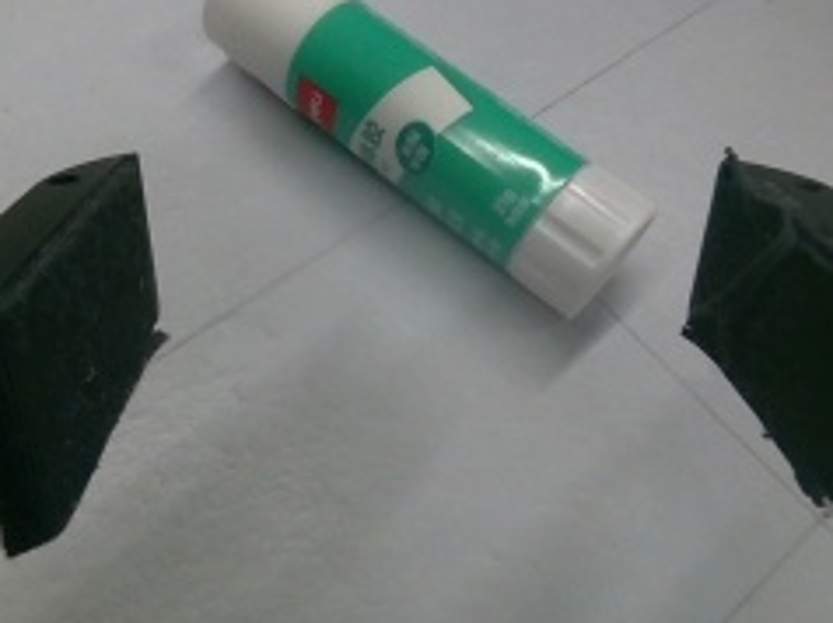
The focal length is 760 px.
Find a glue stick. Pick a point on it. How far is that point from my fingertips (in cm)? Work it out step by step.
Where the fingertips would meet: pixel (408, 243), depth: about 10.8 cm
Glue stick: pixel (502, 180), depth: about 13.1 cm
Ahead = object depth - fingertip depth = 13.1 - 10.8 = 2.3 cm
Right of the fingertips: about 1.7 cm
Down from the fingertips: about -1.2 cm
Straight-line distance = sqrt(ahead^2 + right^2 + down^2) = sqrt(2.3^2 + 1.7^2 + (-1.2)^2) = 3.1 cm
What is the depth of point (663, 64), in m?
0.17
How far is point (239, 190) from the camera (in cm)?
15.5
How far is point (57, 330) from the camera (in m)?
0.08
